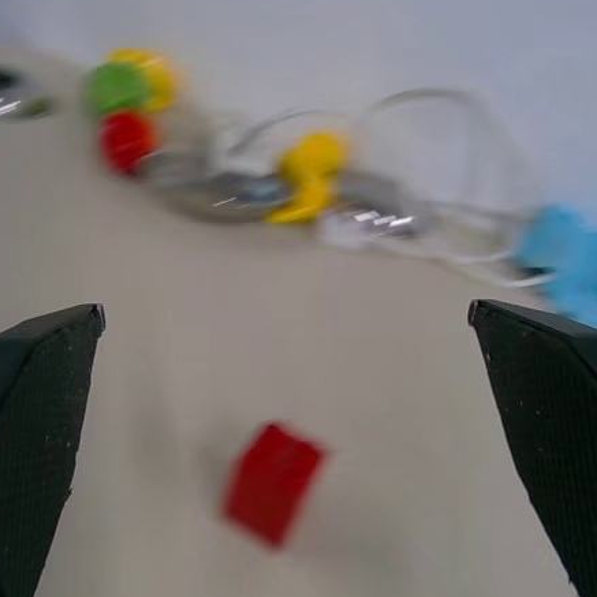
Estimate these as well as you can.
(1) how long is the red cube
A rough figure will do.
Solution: 5 centimeters
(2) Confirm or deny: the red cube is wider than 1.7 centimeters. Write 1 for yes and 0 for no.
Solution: 1
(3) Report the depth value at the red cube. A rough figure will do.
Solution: 21 centimeters
